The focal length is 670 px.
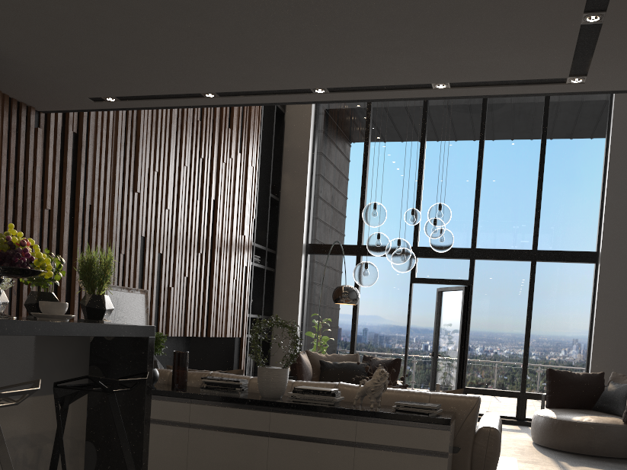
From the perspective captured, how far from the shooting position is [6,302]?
2997 mm

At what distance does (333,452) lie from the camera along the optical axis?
4043 mm

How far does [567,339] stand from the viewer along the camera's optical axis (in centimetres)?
948

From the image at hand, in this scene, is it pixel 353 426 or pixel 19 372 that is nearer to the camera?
pixel 19 372

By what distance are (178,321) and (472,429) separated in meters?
3.88

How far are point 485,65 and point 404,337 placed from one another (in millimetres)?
6791

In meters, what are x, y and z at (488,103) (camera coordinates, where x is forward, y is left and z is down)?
(10.33, -2.56, -1.88)

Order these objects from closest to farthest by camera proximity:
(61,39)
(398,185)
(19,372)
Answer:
(19,372), (61,39), (398,185)

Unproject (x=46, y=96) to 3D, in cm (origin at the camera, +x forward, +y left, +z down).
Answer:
(479, 182, -93)

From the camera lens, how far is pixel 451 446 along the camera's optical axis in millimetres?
4061

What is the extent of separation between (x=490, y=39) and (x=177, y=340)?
224 inches

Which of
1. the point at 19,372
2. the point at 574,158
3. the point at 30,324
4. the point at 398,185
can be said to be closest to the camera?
the point at 30,324

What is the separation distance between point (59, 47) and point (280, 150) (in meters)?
6.94

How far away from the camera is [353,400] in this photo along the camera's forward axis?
447 cm

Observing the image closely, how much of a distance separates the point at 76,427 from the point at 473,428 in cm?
255

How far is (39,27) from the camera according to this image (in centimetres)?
371

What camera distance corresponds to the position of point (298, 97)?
4480 millimetres

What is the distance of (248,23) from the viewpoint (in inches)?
138

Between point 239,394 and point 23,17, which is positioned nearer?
point 23,17

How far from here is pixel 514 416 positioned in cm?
948

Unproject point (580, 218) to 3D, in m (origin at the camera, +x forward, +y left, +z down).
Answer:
(9.72, -3.78, -0.22)

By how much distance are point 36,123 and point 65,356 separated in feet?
9.32

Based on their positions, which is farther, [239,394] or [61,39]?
[239,394]
